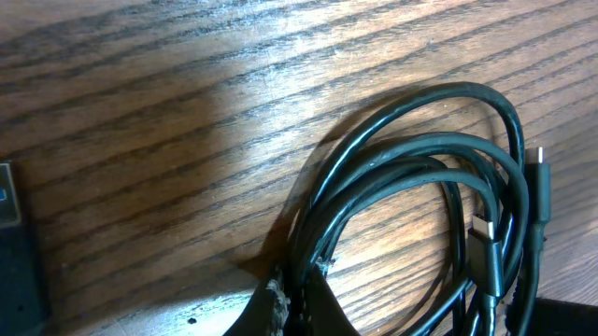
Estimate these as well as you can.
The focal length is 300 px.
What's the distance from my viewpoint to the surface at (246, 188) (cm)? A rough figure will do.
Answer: The camera is 9 centimetres from the surface at (246, 188).
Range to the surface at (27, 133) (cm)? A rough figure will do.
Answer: About 6 centimetres from the camera.
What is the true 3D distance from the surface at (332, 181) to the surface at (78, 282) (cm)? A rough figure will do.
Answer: About 7 centimetres.
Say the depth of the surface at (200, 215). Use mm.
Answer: It's roughly 83 millimetres from the lens.
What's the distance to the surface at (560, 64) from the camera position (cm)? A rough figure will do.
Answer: I'd estimate 13 centimetres.
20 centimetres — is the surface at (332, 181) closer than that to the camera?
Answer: yes
